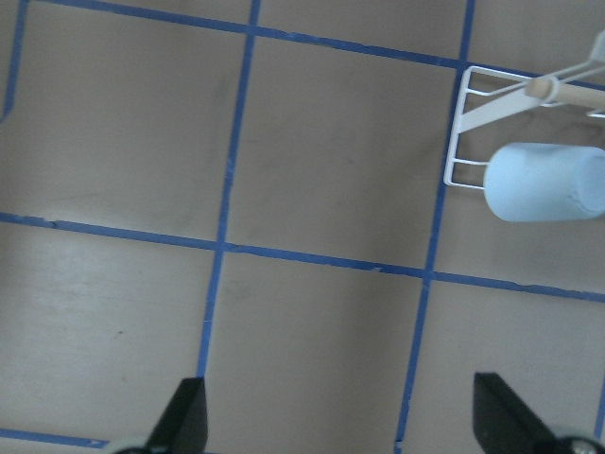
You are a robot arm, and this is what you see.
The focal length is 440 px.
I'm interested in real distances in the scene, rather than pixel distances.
spatial distance pixel column 527, row 39 to pixel column 481, row 249: 243 mm.
pixel column 406, row 148 depth (from camera): 491 mm.
real distance pixel column 406, row 148 to pixel column 565, row 323: 279 mm.
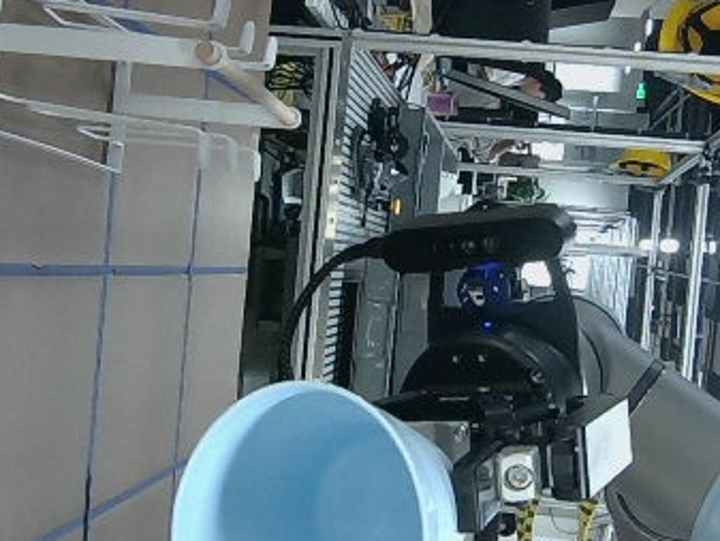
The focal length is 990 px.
spatial distance pixel column 214, row 302 to pixel column 210, row 456: 1014 mm.
pixel column 101, row 264 depth (from camera): 955 mm.
real distance pixel column 417, row 507 to pixel column 103, row 413: 721 mm.
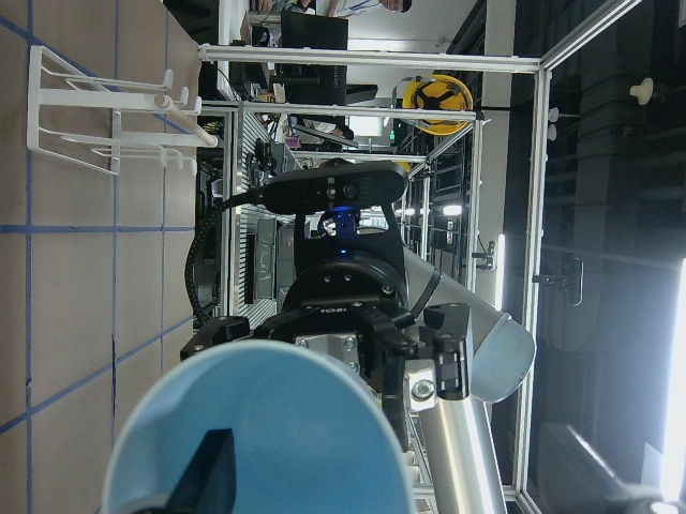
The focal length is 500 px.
spatial distance pixel column 61, row 450 to pixel column 38, row 429: 78 mm.
pixel column 109, row 427 depth (from camera): 878 mm.
real distance pixel column 109, row 427 to pixel column 318, row 239: 776 mm.
